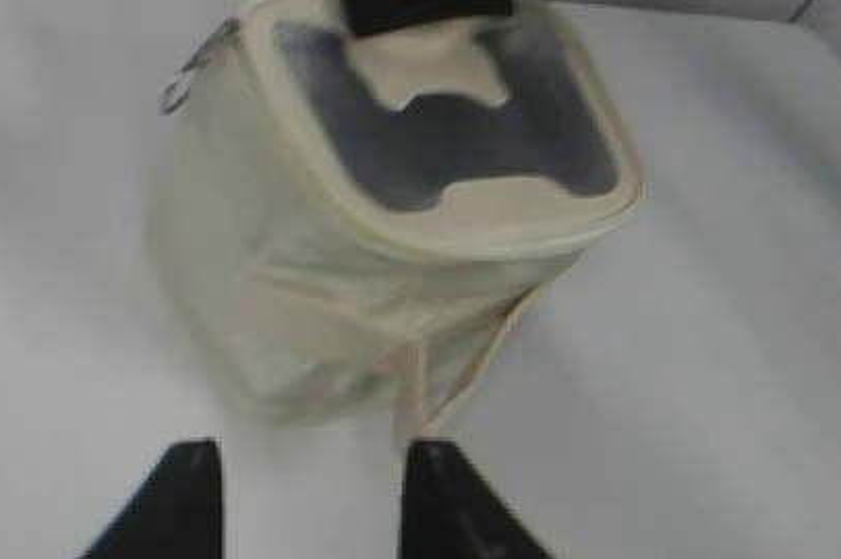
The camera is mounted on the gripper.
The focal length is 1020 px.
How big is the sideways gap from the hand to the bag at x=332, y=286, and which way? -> 0.5 in to the right, more or less.
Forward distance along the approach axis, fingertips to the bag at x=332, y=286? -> 10.5 in in the pointing direction.
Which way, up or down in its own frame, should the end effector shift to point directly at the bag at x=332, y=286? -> You'd move down.
